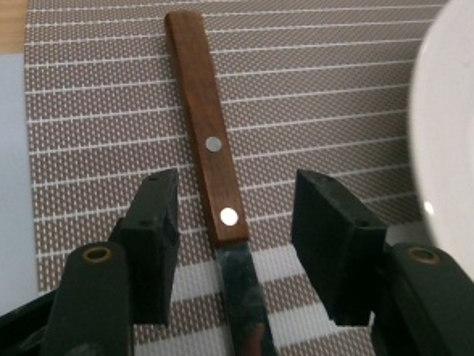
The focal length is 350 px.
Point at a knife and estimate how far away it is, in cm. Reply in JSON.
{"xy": [200, 81], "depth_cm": 14.0}
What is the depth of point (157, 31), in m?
0.16
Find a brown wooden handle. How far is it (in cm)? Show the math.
Pixel: (187, 44)
Endpoints: (188, 130), (223, 123)
Apparent size = sqrt((223 - 188)^2 + (130 - 123)^2) = 36 px
Real size: about 1.4 cm
Distance from the camera = focal length * real size / apparent size = 350 * 1.4 / 36 = 13.6 cm
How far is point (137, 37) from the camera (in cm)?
15.6
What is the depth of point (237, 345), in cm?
11.7
